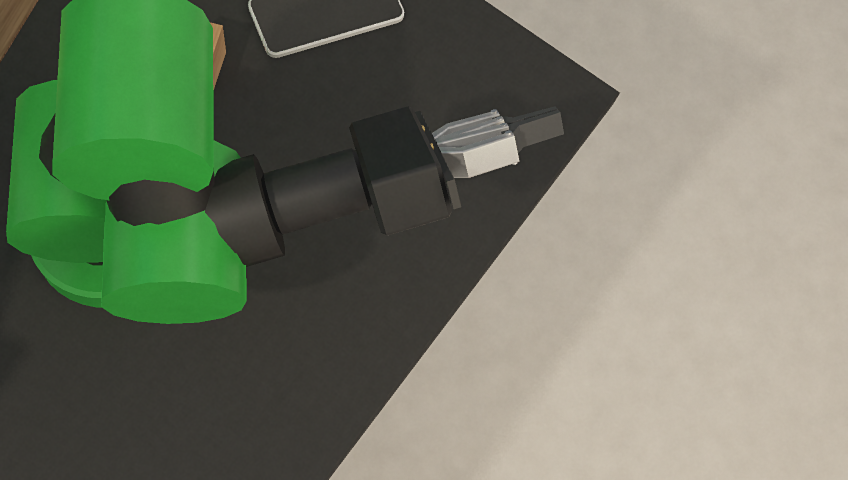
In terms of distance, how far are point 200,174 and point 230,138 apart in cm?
28.9

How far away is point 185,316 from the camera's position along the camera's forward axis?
2.367 ft

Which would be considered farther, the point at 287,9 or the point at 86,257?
the point at 287,9

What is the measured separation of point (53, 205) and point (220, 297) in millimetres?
132

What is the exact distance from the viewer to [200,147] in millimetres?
616

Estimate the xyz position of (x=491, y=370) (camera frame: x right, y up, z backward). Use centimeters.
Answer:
(12.4, -24.1, -183.0)

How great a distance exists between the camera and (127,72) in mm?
601

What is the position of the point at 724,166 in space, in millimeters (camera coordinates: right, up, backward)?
(619, 151, -2043)

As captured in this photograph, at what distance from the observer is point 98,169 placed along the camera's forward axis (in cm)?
62.1

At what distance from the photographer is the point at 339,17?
0.972 meters

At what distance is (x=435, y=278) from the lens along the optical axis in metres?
0.895

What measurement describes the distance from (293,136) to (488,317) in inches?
39.28

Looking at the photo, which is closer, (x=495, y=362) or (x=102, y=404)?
(x=102, y=404)

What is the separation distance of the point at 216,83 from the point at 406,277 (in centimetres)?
26.1

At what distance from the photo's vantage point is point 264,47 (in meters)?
0.957

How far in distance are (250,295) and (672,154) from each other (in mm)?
1363

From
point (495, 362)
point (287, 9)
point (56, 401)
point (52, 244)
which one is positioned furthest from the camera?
point (495, 362)

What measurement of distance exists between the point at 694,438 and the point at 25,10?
1378 millimetres

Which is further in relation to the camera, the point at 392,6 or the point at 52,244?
the point at 392,6

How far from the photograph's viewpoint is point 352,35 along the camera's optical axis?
38.30 inches

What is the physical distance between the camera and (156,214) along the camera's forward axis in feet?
2.152

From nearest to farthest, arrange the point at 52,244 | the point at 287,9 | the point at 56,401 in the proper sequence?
the point at 52,244
the point at 56,401
the point at 287,9

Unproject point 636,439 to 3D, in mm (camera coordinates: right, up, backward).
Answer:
(389, -365, -1815)
